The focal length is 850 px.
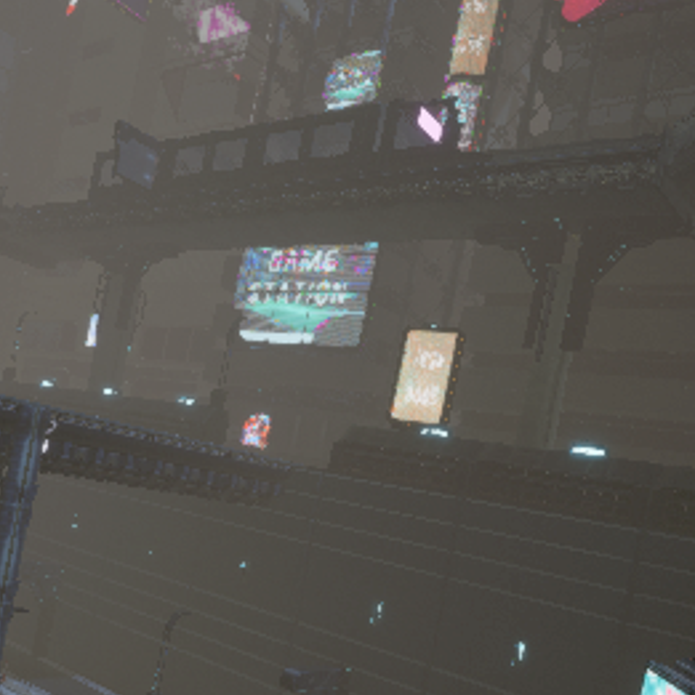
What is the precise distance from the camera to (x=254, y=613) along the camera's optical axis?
33.8 metres

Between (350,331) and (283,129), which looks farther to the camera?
(350,331)

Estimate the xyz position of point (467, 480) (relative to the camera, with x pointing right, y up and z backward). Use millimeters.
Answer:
(4046, -4926, -30847)

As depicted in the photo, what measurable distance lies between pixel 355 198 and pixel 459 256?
1050 centimetres

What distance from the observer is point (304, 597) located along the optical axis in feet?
108

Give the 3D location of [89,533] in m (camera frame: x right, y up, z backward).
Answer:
(-13.15, -9.48, -40.76)

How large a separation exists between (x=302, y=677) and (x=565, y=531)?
9988 mm

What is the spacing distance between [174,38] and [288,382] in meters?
34.3

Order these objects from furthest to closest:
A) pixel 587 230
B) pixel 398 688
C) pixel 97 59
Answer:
1. pixel 97 59
2. pixel 587 230
3. pixel 398 688

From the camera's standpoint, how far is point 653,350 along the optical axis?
40.5 m

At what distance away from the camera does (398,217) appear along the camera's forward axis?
3800 centimetres

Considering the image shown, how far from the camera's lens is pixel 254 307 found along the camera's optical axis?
2055 inches

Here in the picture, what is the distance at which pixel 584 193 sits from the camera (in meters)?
32.5

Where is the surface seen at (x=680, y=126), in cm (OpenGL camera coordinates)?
(1036, 674, -3101)

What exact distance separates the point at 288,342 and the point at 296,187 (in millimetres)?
13184

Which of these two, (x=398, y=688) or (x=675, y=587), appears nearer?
(x=675, y=587)

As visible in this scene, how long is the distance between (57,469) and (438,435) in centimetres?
1422

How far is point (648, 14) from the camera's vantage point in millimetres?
44723

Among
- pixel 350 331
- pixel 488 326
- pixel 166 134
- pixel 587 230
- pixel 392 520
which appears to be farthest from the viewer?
pixel 166 134

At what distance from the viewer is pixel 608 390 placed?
3975 centimetres

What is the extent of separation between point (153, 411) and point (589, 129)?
23986mm

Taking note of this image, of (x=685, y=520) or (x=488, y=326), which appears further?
(x=488, y=326)

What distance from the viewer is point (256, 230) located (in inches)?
1697
